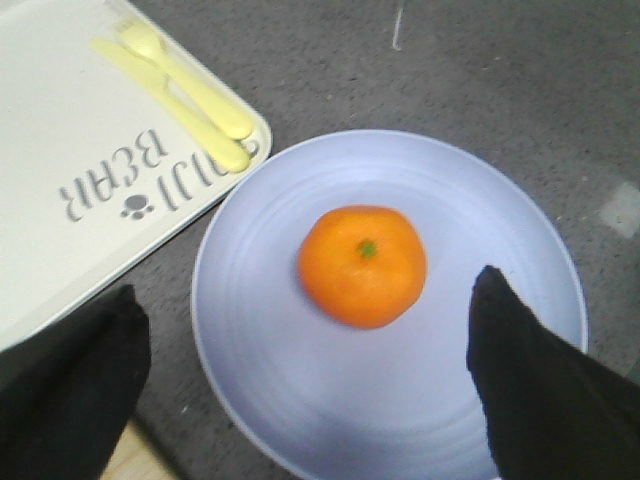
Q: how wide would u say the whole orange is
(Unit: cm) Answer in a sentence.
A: The whole orange measures 7.2 centimeters across.
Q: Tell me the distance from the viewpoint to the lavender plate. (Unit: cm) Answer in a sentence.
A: As far as I can tell, the lavender plate is 28.7 centimeters from the camera.
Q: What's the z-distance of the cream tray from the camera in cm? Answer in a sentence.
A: Looking through the camera, the cream tray is about 35.5 centimeters away.
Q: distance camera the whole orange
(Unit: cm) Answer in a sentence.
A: The camera sees the whole orange at a depth of 25.5 centimeters.
